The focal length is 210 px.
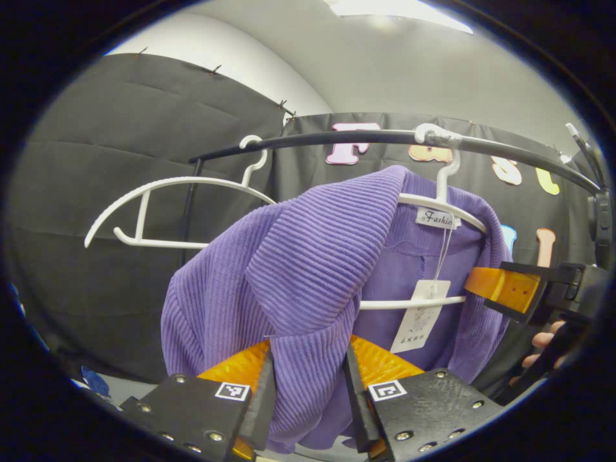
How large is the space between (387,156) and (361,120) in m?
0.341

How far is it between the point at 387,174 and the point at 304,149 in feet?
3.480

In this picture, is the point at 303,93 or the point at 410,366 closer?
the point at 410,366

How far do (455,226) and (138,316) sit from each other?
1.142m

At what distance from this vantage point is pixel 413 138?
0.176m

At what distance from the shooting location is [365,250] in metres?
0.106

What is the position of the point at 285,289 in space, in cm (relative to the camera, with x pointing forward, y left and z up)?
(10.7, 1.2, -3.6)

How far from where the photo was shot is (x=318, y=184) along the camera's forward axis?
101.2 centimetres

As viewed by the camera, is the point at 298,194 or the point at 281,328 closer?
the point at 281,328

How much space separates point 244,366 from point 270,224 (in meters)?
0.100

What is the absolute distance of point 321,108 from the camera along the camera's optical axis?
182.4cm

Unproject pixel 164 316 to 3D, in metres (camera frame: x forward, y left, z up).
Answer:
(0.113, 0.107, -0.072)

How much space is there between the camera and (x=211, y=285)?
115 mm

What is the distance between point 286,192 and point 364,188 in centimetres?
97.5

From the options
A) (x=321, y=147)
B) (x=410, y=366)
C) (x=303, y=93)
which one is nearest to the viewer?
(x=410, y=366)

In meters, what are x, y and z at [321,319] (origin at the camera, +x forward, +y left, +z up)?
(0.100, -0.007, -0.054)

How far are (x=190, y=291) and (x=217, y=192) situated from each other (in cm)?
93.5

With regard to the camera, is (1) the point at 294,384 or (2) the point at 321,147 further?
(2) the point at 321,147

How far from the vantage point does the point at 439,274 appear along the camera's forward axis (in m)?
0.176

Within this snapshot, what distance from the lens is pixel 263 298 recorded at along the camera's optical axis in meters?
0.111

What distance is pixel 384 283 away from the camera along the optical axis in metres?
0.167

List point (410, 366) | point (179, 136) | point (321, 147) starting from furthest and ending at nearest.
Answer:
point (321, 147)
point (179, 136)
point (410, 366)

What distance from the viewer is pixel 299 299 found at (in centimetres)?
10.3
